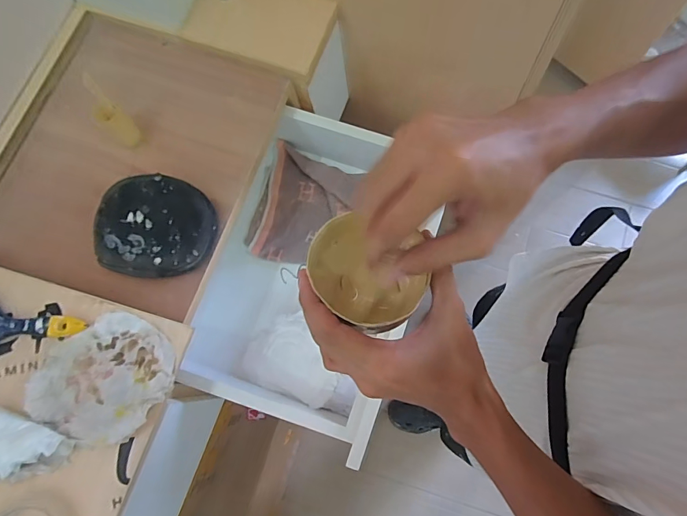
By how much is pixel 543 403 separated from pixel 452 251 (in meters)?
0.251

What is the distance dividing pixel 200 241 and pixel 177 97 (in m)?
0.289

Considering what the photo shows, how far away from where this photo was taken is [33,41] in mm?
845

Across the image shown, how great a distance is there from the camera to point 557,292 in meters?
0.428

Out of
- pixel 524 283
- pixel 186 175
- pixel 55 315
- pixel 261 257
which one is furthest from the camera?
pixel 261 257

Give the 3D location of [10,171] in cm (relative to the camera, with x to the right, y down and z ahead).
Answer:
(-52.2, -13.2, 71.6)

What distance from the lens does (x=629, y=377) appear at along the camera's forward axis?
0.261m

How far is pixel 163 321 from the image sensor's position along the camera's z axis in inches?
22.69

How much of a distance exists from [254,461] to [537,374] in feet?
3.181

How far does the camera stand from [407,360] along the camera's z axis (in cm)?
24.5

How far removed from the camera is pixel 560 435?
1.115ft

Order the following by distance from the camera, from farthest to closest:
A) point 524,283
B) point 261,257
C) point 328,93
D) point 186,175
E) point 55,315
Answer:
point 328,93 > point 261,257 > point 186,175 > point 55,315 > point 524,283

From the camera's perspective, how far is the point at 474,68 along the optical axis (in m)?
0.769

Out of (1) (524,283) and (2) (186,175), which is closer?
(1) (524,283)

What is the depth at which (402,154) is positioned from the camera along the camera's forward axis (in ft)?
0.687

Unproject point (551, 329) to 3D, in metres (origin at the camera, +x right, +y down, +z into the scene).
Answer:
(0.215, 0.074, 0.377)

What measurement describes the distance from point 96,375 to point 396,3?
2.406 ft

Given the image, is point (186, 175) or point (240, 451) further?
point (240, 451)

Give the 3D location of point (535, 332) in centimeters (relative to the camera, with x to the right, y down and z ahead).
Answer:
(21.4, 8.3, 40.9)

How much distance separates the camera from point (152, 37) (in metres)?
0.764

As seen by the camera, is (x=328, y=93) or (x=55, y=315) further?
(x=328, y=93)

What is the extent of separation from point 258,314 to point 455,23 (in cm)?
62.6

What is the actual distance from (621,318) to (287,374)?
520mm
